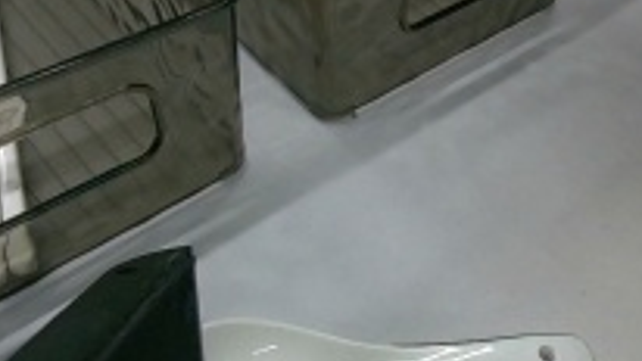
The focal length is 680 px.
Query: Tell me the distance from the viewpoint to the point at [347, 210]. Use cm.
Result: 25.2 cm
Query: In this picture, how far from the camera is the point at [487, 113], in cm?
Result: 28.6 cm
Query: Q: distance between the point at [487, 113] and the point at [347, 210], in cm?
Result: 8.1 cm
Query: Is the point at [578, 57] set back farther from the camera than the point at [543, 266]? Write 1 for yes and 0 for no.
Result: 1
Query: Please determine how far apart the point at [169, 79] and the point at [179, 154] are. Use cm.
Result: 3.2 cm
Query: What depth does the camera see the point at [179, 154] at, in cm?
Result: 23.2 cm
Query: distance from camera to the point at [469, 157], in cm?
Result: 27.0 cm
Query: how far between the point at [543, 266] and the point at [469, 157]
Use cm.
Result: 5.6 cm
